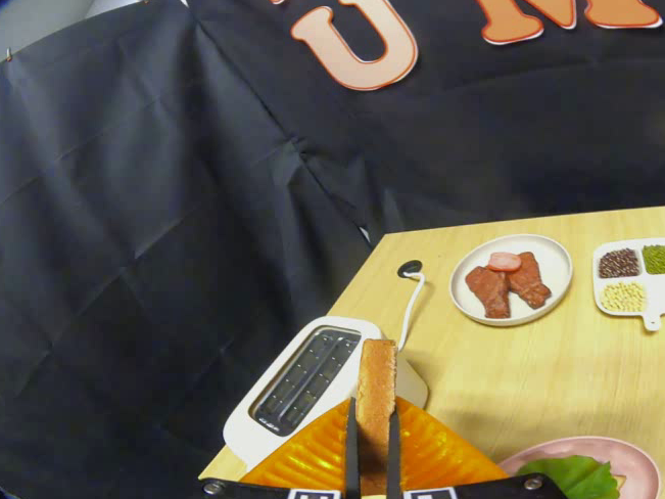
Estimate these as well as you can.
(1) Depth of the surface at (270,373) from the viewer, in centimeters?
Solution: Approximately 34.5 centimeters.
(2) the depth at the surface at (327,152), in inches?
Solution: The depth is 38.7 inches.
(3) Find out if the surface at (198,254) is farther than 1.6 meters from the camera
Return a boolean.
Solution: false
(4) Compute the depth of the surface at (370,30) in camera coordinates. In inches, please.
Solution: I'd say 23.7 inches.
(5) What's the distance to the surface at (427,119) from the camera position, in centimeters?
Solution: 70.5 centimeters, roughly.
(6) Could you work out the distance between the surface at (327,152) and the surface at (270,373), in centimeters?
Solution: I'd say 80.9 centimeters.
